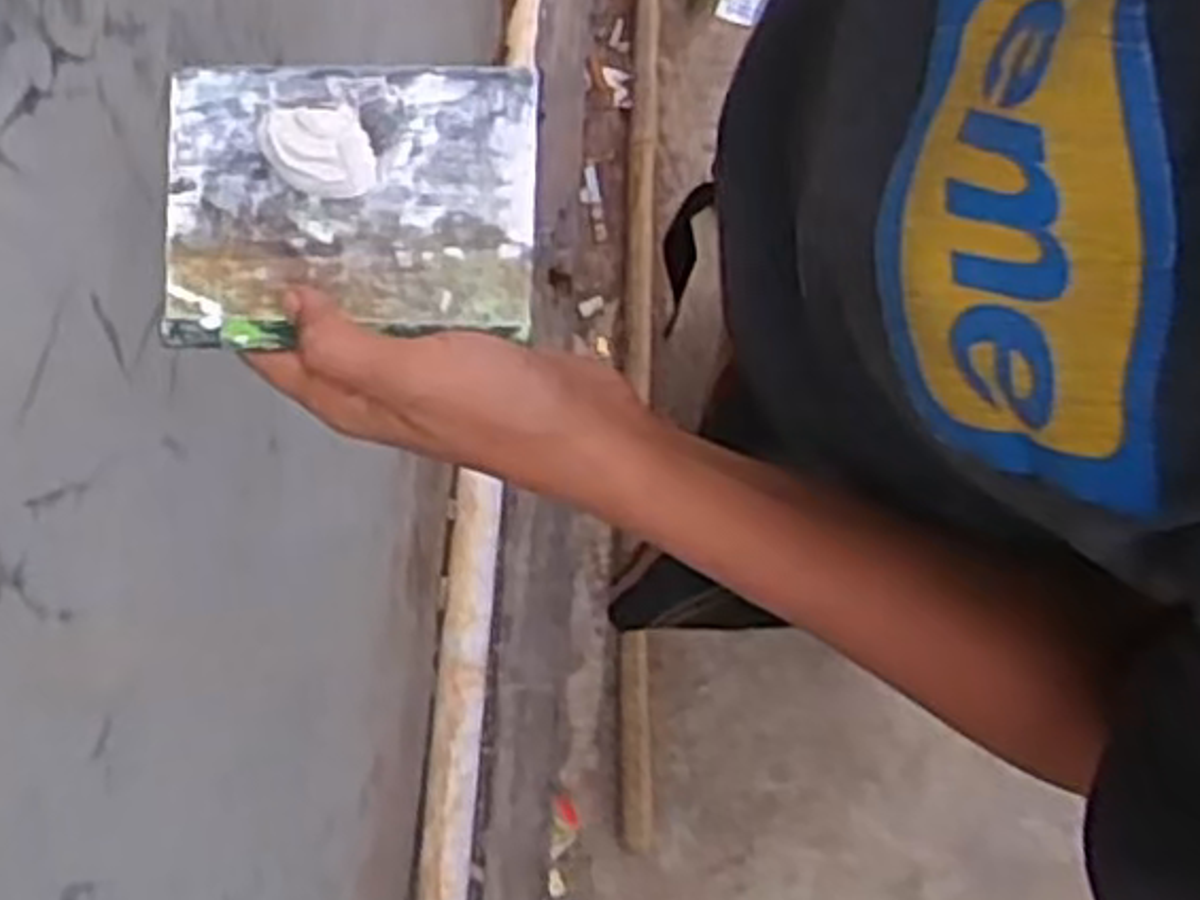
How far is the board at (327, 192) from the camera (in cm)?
42.9
